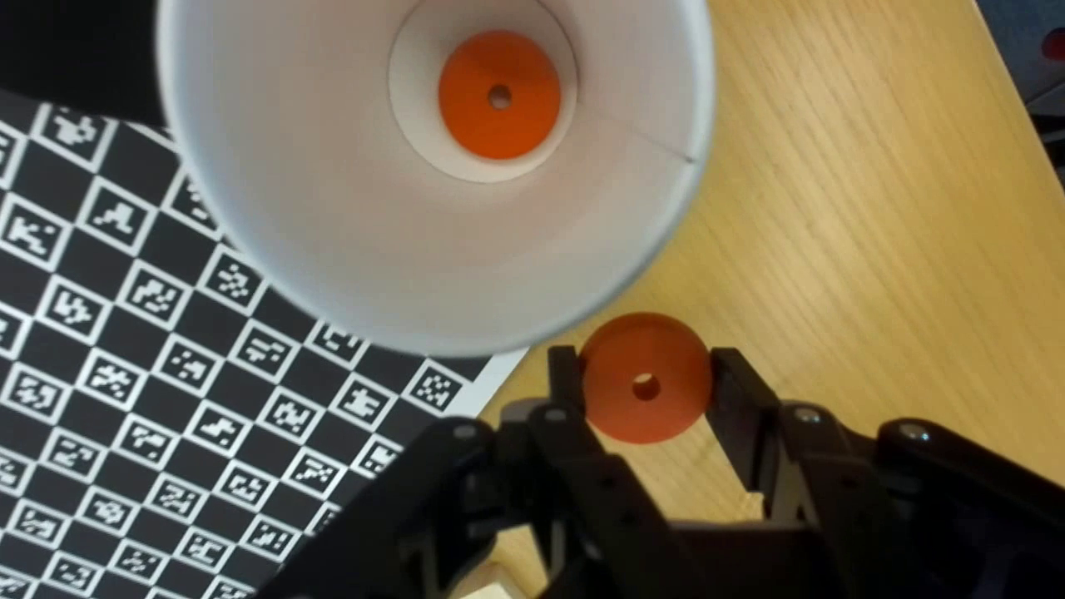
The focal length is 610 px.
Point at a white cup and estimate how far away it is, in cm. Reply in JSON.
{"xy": [317, 249], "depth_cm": 12.2}
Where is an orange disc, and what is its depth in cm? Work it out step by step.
Pixel: (615, 403)
Endpoints: (641, 312), (654, 442)
Span in pixels = √((654 - 641)² + (442 - 312)²) = 131 px
Real span ≈ 3.6 cm
Depth = focal length × real span / span in pixels = 610 × 3.6 / 131 = 16.8 cm
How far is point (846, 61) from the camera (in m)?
0.194
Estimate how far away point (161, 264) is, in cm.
20.5
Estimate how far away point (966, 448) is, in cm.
11.4
